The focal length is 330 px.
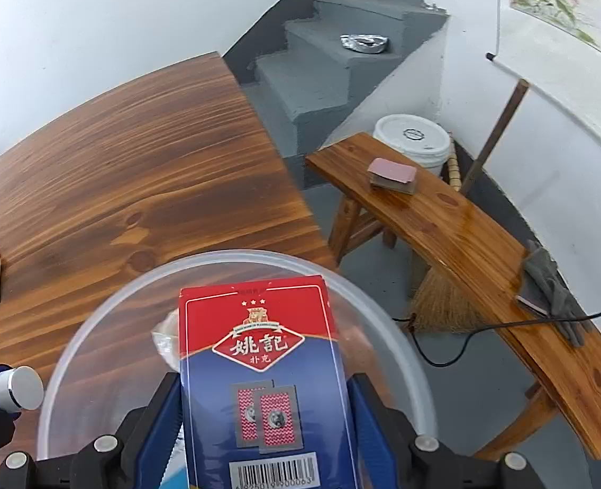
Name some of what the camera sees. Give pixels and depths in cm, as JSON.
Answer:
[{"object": "playing-card box", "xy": [266, 395], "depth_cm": 9.7}]

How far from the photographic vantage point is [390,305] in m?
1.056

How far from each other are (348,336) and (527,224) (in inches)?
40.97

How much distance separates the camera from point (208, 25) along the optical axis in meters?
1.510

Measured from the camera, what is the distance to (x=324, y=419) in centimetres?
9.4

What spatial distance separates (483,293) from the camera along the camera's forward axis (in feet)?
1.782

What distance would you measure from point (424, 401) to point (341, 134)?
1269mm

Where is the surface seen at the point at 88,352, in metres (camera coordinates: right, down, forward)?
(-0.137, 0.065, 0.169)

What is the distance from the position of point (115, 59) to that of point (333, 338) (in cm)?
204.5

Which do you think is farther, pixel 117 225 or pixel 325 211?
pixel 325 211

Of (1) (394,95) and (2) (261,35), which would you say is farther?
(2) (261,35)

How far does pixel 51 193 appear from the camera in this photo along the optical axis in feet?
1.203

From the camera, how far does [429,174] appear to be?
0.768 meters

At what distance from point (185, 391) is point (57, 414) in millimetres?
127

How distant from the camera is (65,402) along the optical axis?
0.477ft

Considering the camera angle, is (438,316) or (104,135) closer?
(104,135)

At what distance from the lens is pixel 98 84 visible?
1.504 meters

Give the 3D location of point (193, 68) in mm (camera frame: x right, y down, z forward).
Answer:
(-219, -396, 616)
